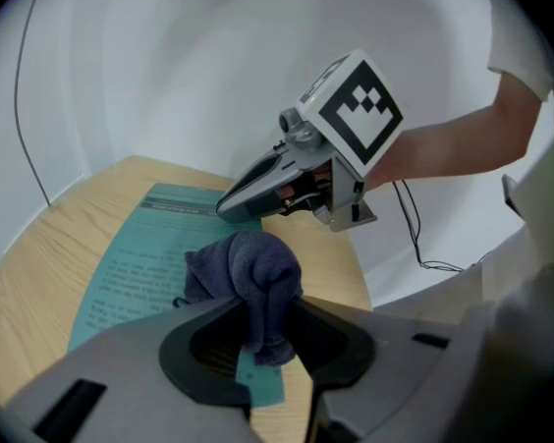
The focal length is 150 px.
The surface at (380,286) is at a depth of 53.9 centimetres.
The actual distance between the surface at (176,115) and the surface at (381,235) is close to 63.6 centimetres.
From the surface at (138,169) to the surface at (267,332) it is 42.9 centimetres.
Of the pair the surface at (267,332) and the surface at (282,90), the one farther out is the surface at (282,90).
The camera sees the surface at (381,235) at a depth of 41.3 centimetres.
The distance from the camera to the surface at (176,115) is 24.6 centimetres.
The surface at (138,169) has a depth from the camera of 26.7 centimetres.
